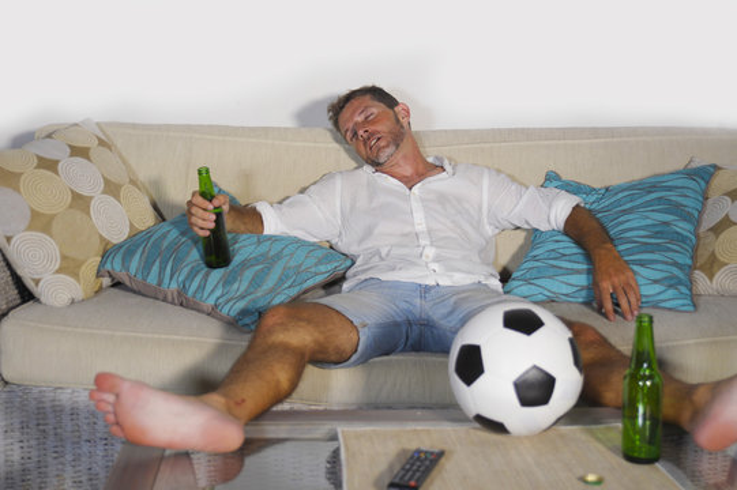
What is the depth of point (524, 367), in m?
1.30
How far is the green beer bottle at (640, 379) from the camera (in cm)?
126.1
